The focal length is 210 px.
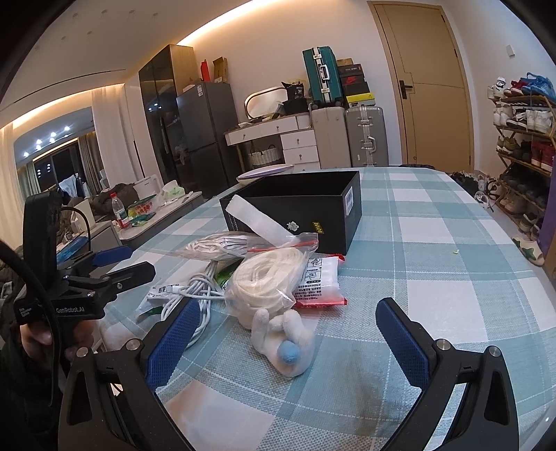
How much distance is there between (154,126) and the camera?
2.366m

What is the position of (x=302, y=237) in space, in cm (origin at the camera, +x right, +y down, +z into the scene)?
(1.5, -0.4, 22.8)

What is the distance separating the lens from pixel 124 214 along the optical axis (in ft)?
2.824

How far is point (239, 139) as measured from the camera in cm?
207.8

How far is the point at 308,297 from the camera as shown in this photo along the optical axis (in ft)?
0.581

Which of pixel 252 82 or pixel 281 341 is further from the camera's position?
pixel 252 82

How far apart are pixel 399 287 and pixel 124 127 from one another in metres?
4.226

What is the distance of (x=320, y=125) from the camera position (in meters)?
1.732

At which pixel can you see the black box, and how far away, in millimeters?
(295,205), 241 millimeters

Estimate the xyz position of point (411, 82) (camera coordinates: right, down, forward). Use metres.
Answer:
(1.295, -1.661, 1.494)

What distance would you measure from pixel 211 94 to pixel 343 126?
1.552 metres

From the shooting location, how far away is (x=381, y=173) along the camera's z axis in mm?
549

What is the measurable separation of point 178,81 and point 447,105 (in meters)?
3.192

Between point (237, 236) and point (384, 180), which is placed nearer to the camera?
point (237, 236)

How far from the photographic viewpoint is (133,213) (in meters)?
1.110

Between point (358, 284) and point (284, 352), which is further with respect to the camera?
point (358, 284)

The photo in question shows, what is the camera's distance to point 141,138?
2512mm

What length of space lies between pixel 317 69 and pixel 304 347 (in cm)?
211.7
